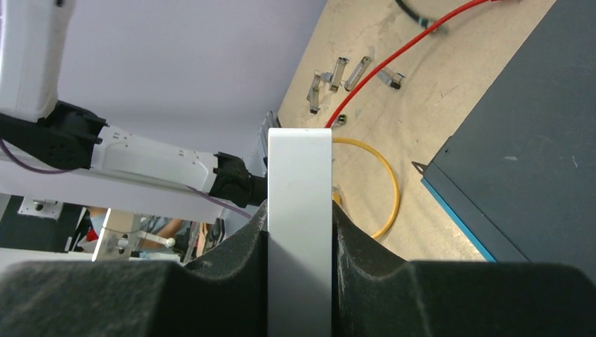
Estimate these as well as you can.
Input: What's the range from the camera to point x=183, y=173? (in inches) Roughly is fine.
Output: 21 in
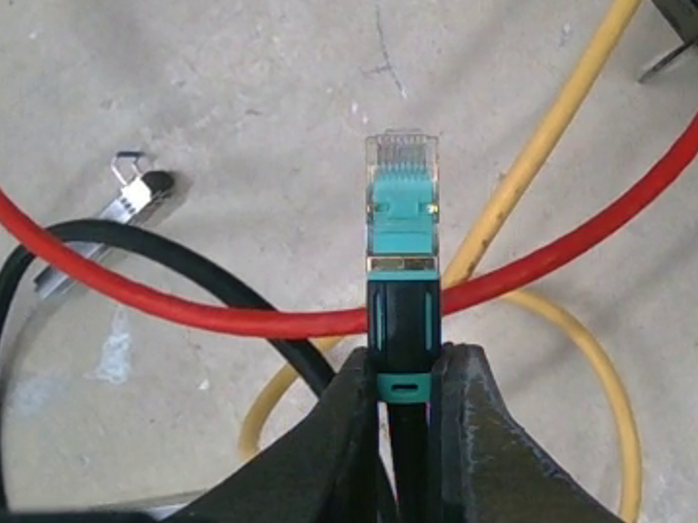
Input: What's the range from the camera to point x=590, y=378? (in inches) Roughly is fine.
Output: 11 in
